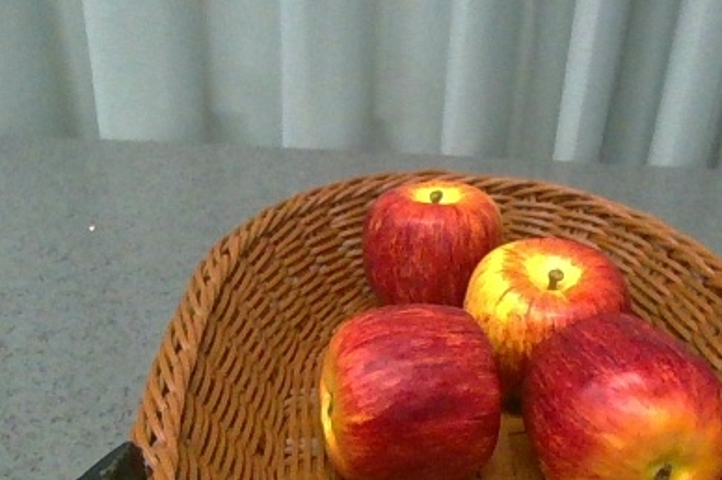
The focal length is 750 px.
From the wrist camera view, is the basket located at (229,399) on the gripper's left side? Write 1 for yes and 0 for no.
1
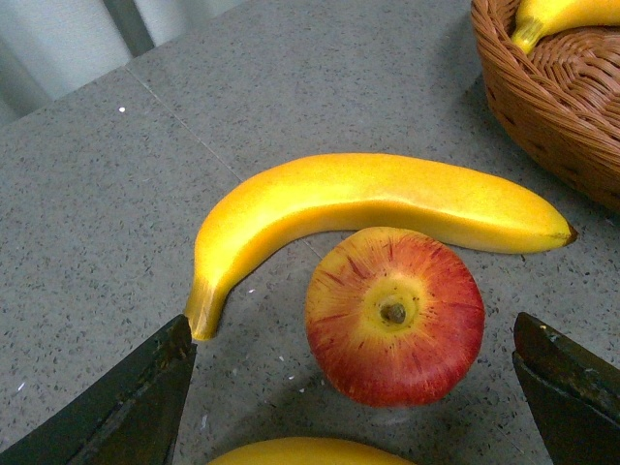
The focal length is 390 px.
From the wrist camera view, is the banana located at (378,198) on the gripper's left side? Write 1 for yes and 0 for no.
0
